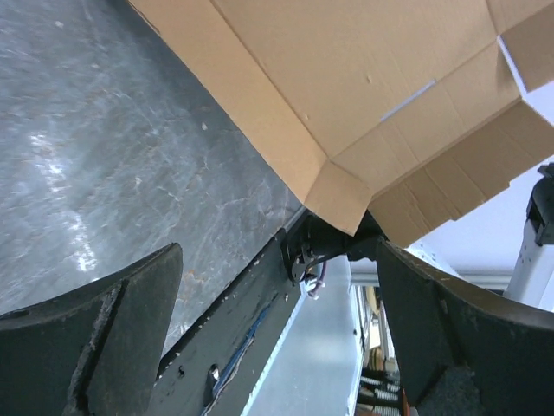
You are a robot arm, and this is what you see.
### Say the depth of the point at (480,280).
29.7 inches

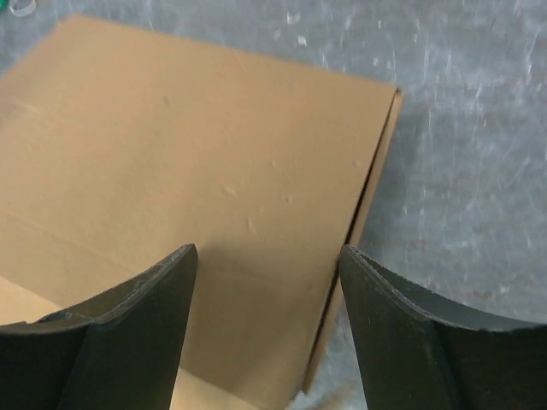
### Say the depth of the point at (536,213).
8.8 inches

